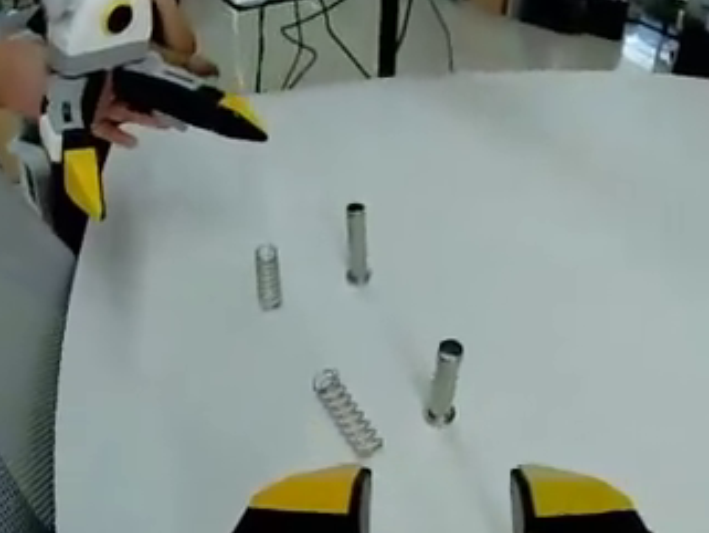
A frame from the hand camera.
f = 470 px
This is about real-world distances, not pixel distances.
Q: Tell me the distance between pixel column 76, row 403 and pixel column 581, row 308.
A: 36 centimeters
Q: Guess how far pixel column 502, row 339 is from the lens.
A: 29 centimeters
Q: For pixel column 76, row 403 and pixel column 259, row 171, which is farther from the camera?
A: Pixel column 259, row 171
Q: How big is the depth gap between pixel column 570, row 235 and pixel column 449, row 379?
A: 17 centimeters
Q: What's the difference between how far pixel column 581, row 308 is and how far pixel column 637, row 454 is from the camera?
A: 10 centimeters
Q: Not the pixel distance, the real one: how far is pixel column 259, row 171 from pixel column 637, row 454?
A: 41 centimeters
